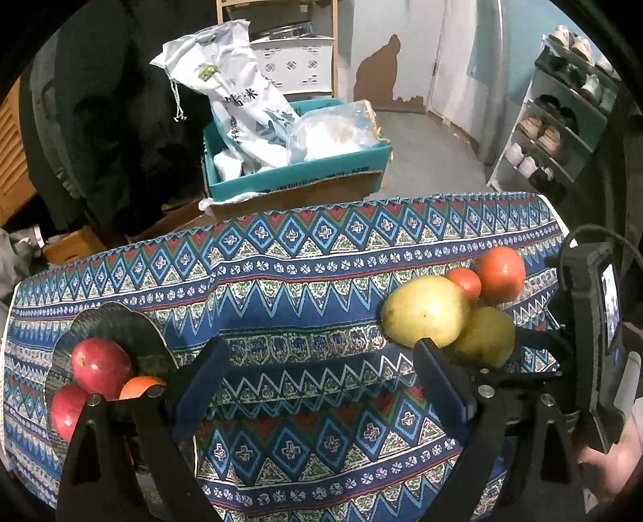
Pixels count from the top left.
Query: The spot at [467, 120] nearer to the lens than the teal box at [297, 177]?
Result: No
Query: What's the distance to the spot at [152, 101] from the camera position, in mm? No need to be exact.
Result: 317 mm
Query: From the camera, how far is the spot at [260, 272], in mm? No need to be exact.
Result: 225 mm
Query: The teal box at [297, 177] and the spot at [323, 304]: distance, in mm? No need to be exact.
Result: 259 mm
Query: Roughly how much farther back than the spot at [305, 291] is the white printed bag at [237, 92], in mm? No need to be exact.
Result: 121 mm
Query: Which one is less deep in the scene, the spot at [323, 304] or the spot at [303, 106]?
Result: The spot at [323, 304]
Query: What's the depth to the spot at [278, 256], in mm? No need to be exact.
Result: 246 mm
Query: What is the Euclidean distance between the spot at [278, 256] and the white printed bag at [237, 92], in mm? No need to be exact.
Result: 356 mm
